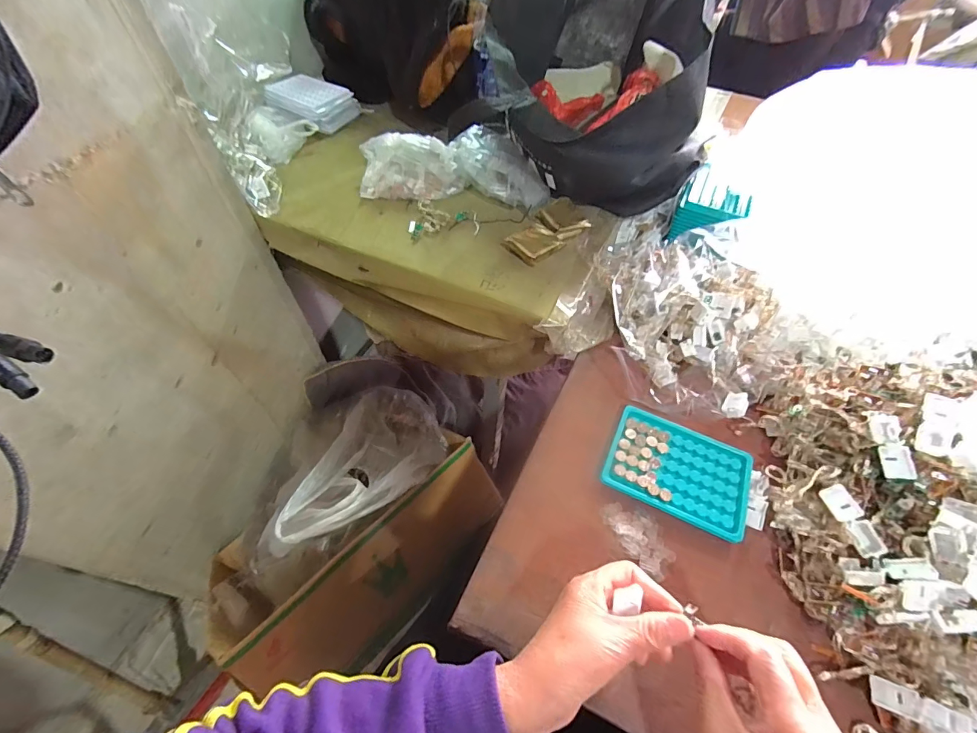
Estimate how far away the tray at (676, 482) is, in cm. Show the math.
Opposite edges: (610, 445), (748, 502)
True span ≈ 14.9 cm
Apparent span = sqrt((748 - 610)^2 + (502 - 445)^2) = 149 px
Focal length ≈ 420 px
Distance = focal length * true span / apparent span = 420 * 14.9 / 149 = 42.0 cm
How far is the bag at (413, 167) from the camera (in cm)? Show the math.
Opposite edges: (361, 180), (467, 181)
True span ≈ 15.7 cm
Apparent span = sqrt((467 - 361)^2 + (181 - 180)^2) = 106 px
Distance = focal length * true span / apparent span = 420 * 15.7 / 106 = 62.2 cm
